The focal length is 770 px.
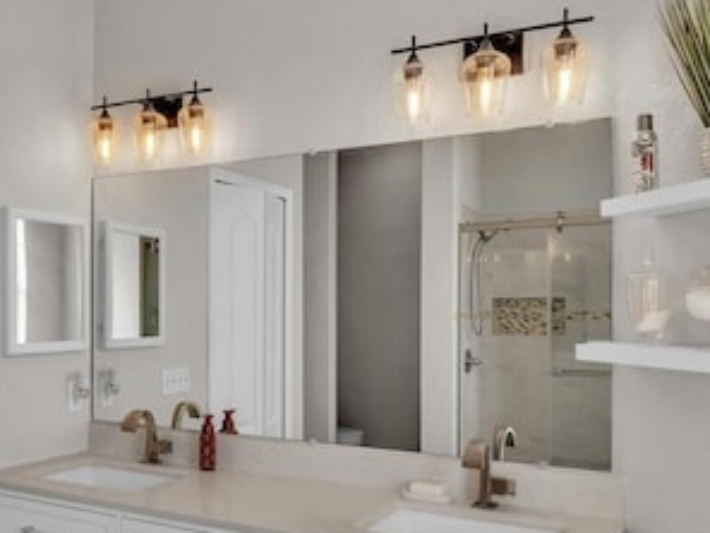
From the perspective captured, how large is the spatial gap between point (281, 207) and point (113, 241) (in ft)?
2.33

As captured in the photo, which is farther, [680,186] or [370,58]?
[370,58]

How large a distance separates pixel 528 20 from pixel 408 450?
130 cm

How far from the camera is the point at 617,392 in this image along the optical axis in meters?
2.14

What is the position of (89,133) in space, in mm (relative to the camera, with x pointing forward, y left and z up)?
(2933, 1036, 519)

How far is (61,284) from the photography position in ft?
8.97

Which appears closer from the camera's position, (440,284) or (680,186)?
(680,186)

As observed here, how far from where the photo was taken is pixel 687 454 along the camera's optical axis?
1.95 m

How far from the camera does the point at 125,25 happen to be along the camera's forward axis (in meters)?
2.94

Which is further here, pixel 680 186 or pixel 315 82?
pixel 315 82

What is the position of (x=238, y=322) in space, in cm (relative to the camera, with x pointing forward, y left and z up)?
(268, 41, -20)

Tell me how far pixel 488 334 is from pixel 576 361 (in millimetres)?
250

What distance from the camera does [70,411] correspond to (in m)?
2.77

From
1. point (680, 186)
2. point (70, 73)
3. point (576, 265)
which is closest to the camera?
point (680, 186)

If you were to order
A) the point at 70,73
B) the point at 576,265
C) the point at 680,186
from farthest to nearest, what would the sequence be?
1. the point at 70,73
2. the point at 576,265
3. the point at 680,186

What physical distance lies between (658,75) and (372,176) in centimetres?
83

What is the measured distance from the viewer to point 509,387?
2.29 meters

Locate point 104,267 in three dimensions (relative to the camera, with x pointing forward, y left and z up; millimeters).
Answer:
(2864, 962, -4)

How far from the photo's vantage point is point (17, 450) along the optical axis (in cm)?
253

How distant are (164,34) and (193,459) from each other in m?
1.57

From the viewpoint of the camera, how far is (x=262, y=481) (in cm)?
248

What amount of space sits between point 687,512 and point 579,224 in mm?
779

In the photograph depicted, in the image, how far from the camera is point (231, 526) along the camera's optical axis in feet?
6.33
